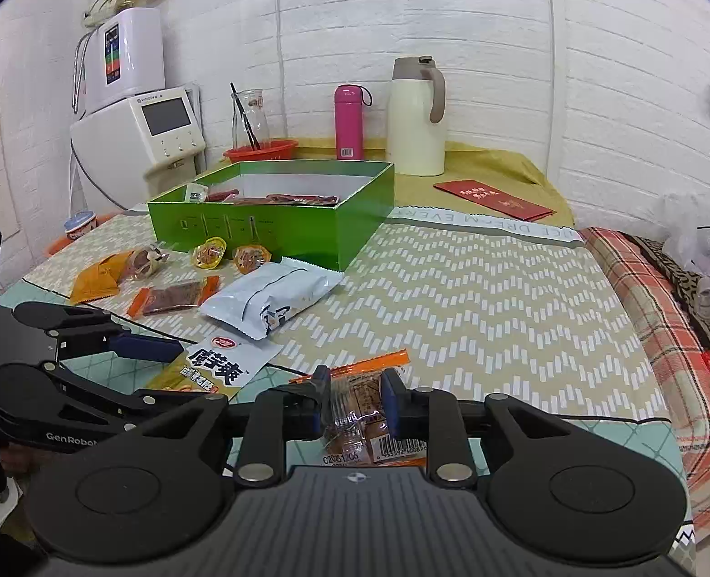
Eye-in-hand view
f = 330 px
Seen from the camera, the pink bottle at [349, 121] lies further off than the open green box at [357, 219] by about 36 cm.
The camera is separated from the cream jug at [416, 123] by 62 cm.
The Euclidean distance from the red bowl at [261, 150] to the pink bottle at [349, 121] measures 21 cm.
Depth-wise, of the red envelope at [493, 200] and the red bowl at [261, 150], the nearer is the red envelope.
Looking at pixel [407, 302] and pixel [614, 170], the one further back is pixel [614, 170].
Pixel [511, 87] sits 61 cm from the camera.
Seen from the camera, pixel [279, 22] lies at a depth of 66 cm.
